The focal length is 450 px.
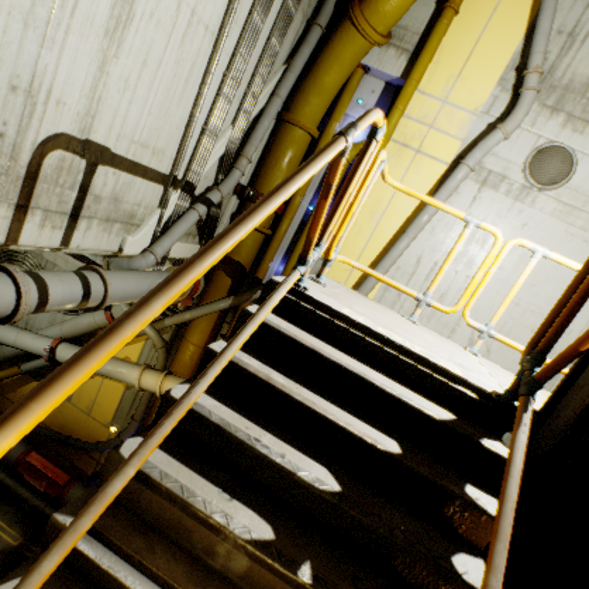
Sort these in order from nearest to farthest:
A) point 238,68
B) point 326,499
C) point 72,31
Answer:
point 326,499
point 72,31
point 238,68

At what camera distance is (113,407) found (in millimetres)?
11091

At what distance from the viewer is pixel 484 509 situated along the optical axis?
2552mm

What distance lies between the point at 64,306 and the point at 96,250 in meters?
1.32

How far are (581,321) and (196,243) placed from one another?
24.4ft

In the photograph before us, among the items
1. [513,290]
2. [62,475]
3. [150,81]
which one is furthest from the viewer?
[62,475]

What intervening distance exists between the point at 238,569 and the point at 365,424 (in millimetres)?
1216

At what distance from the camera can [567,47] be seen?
8787 millimetres

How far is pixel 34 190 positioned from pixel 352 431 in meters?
4.30

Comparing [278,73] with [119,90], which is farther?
[278,73]

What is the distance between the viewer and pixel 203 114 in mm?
7345

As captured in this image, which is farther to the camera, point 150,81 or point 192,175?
point 192,175

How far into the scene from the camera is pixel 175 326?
418 inches

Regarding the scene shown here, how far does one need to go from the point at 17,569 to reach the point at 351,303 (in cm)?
334

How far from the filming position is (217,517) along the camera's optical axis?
208 centimetres

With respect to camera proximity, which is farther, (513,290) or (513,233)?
(513,233)

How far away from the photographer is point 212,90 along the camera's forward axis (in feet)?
23.8

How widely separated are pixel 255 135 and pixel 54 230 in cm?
463

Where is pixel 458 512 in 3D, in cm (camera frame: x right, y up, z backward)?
(93, -126, -258)

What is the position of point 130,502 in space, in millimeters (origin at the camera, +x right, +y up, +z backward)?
(-860, -1088, -2170)

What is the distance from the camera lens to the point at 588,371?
3.37 m

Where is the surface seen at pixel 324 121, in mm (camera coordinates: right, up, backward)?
(562, 3569, -10121)

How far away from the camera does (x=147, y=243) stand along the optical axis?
7.29 metres
